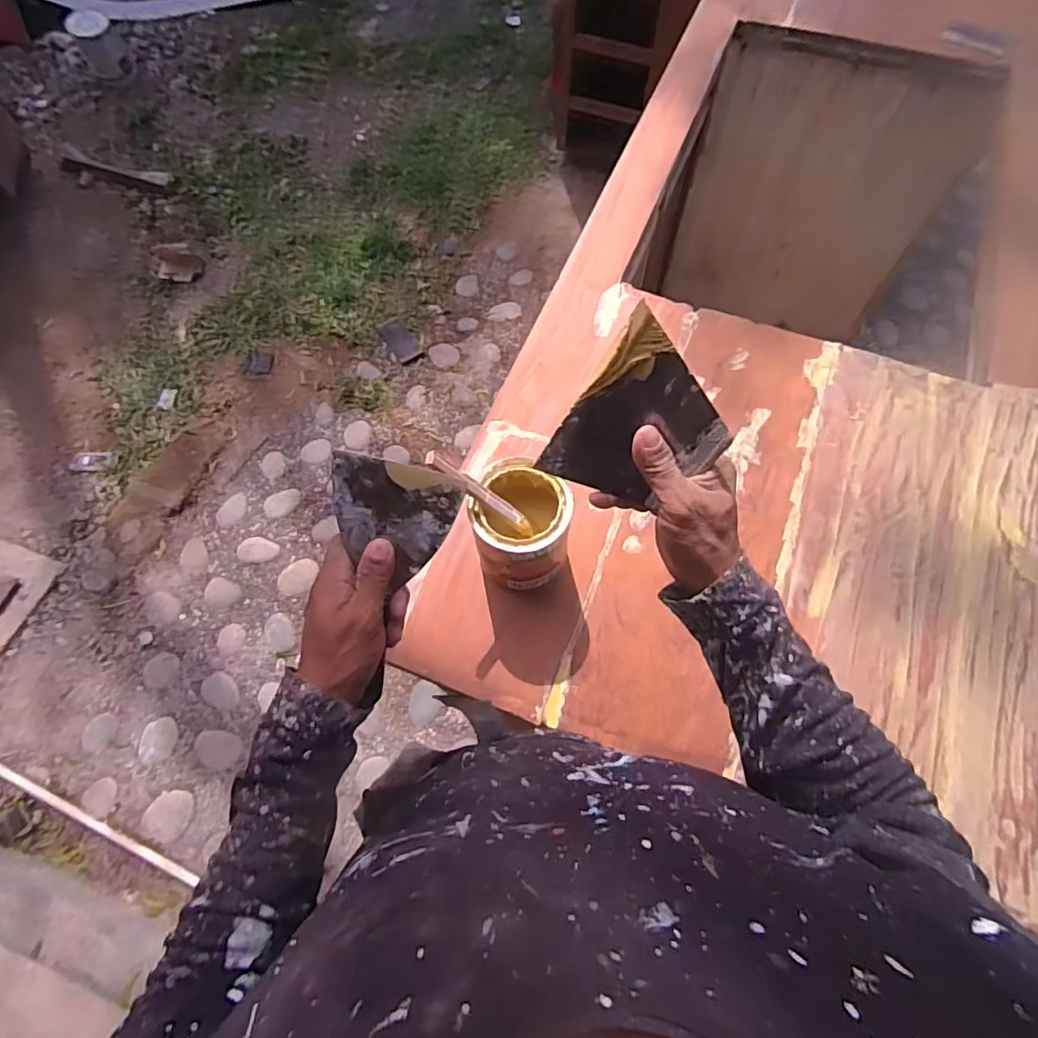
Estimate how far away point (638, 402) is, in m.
0.388
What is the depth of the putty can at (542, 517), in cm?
62.5
